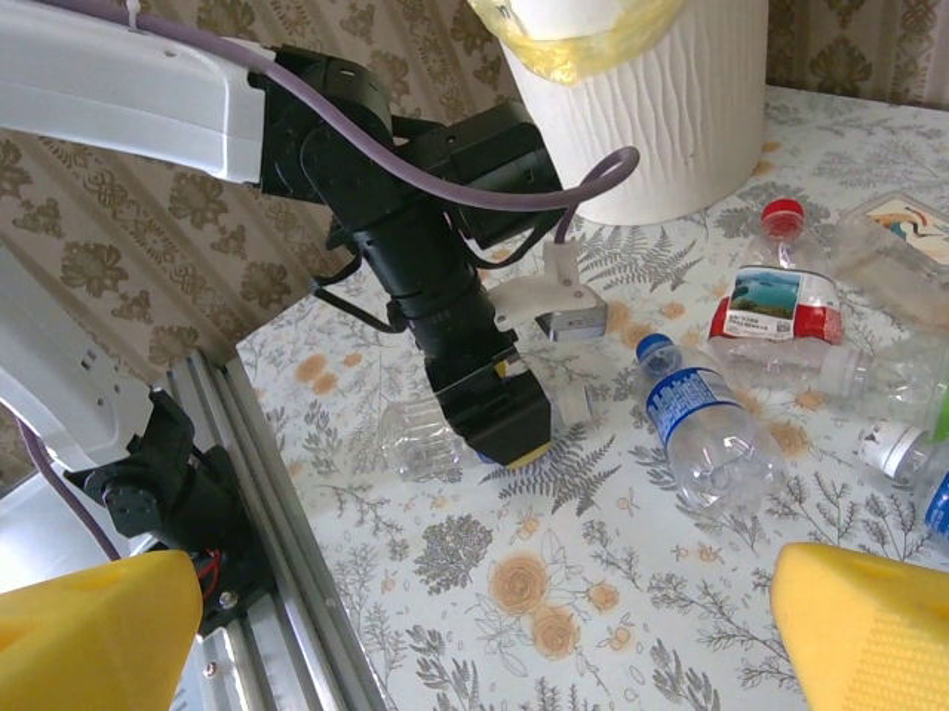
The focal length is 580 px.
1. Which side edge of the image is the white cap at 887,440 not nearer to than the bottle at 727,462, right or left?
left
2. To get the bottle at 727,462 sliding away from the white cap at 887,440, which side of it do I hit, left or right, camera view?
right
